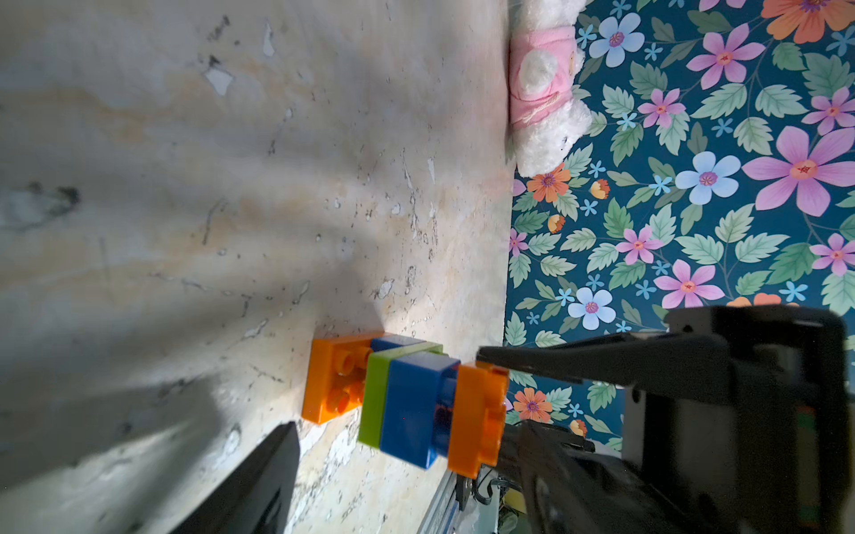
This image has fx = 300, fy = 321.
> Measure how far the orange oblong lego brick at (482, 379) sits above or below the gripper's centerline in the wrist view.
1.0 centimeters up.
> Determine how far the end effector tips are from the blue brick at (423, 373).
2.0 centimeters.
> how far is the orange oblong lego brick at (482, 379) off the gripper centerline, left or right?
2.4 centimeters to the right.
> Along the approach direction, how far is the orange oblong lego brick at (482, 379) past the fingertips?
1.3 centimeters.
